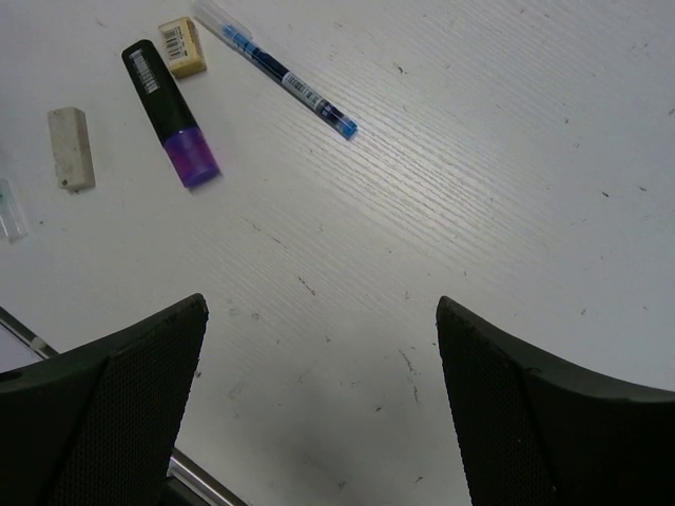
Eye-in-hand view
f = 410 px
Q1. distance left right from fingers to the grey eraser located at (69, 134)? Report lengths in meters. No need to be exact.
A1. It's 0.18m left.

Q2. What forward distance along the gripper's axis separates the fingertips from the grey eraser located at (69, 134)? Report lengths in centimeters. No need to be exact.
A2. Roughly 16cm.

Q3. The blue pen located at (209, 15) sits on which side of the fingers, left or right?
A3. Should be left.

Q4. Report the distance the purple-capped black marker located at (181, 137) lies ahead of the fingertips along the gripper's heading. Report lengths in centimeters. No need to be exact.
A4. Roughly 15cm ahead of the tips.

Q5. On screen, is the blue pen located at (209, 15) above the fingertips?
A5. Yes.

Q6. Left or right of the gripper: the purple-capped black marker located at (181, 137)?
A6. Left!

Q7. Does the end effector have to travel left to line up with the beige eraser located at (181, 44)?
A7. yes

